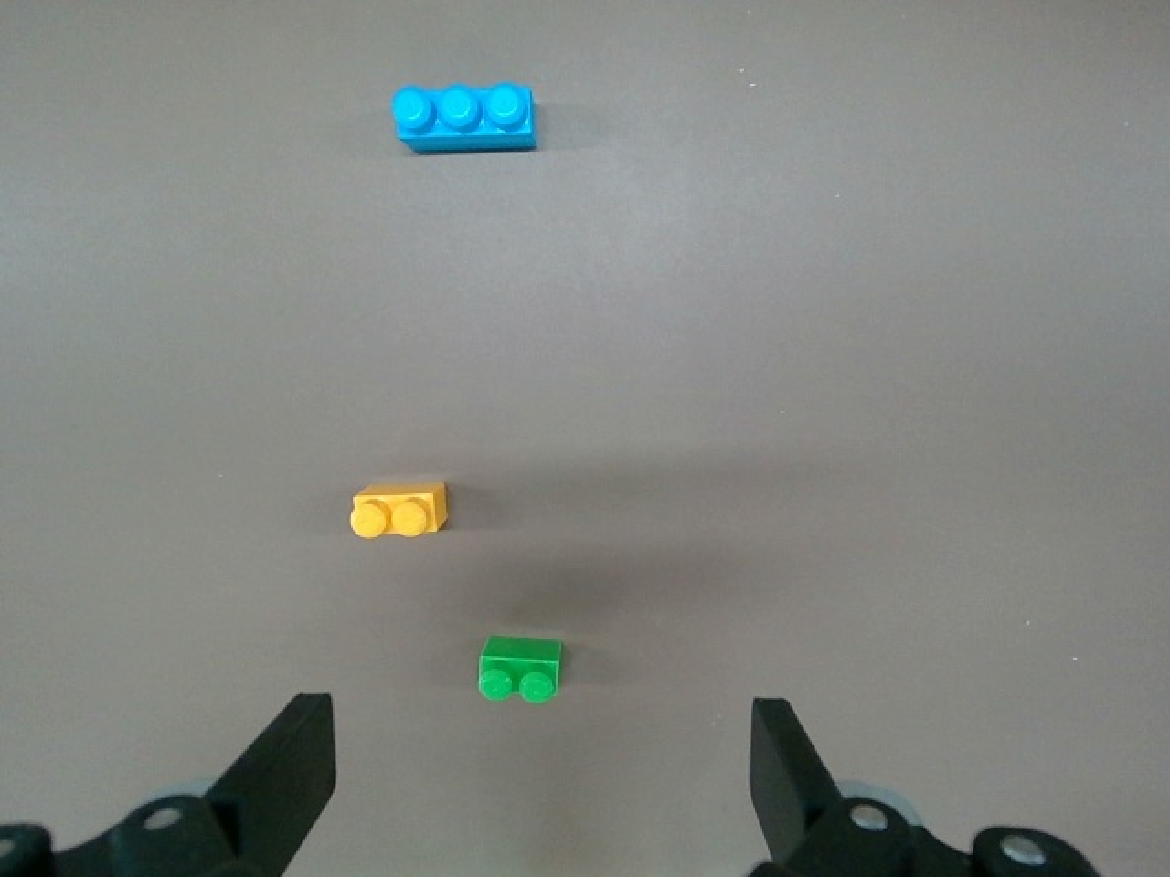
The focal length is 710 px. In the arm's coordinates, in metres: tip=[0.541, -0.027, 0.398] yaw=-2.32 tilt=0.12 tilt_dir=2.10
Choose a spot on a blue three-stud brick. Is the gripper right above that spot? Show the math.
Blue three-stud brick: at (448, 119)
Spot straight below the gripper: (595, 420)
Offset right in the image ≈ -0.097 m
Offset up in the image ≈ 0.217 m
Image right, in the arm's axes = (cos(yaw), sin(yaw)) = (cos(-2.32), sin(-2.32)) = (-0.681, -0.732)
Image up, in the arm's axes = (-sin(yaw), cos(yaw)) = (0.732, -0.681)
Move = offset right × image right + offset up × image up = -0.097 × (-0.681, -0.732) + 0.217 × (0.732, -0.681) = (0.225, -0.077) m
New position = tip + move = (0.541, -0.027) + (0.225, -0.077) = (0.766, -0.104) m
Distance to move = √(0.225² + (-0.077)²) = 0.238 m
Lined up (within 0.02 m)? 0.238 ≥ 0.02, so no
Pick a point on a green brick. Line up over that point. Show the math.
Green brick: at (518, 665)
Spot straight below the gripper: (595, 420)
Offset right in the image ≈ -0.063 m
Offset up in the image ≈ -0.190 m
Image right, in the arm's axes = (cos(yaw), sin(yaw)) = (cos(-2.32), sin(-2.32)) = (-0.681, -0.732)
Image up, in the arm's axes = (-sin(yaw), cos(yaw)) = (0.732, -0.681)
Move = offset right × image right + offset up × image up = -0.063 × (-0.681, -0.732) + (-0.190) × (0.732, -0.681) = (-0.096, 0.176) m
New position = tip + move = (0.541, -0.027) + (-0.096, 0.176) = (0.445, 0.149) m
Distance to move = √((-0.096)² + 0.176²) = 0.200 m
Lined up before moving (within 0.02 m)? 0.200 ≥ 0.02, so no
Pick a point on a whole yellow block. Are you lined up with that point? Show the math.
Whole yellow block: at (388, 510)
Spot straight below the gripper: (595, 420)
Offset right in the image ≈ -0.156 m
Offset up in the image ≈ -0.059 m
Image right, in the arm's axes = (cos(yaw), sin(yaw)) = (cos(-2.32), sin(-2.32)) = (-0.681, -0.732)
Image up, in the arm's axes = (-sin(yaw), cos(yaw)) = (0.732, -0.681)
Move = offset right × image right + offset up × image up = -0.156 × (-0.681, -0.732) + (-0.059) × (0.732, -0.681) = (0.063, 0.154) m
New position = tip + move = (0.541, -0.027) + (0.063, 0.154) = (0.604, 0.127) m
Distance to move = √(0.063² + 0.154²) = 0.166 m
Lined up (within 0.02 m)? 0.166 ≥ 0.02, so no
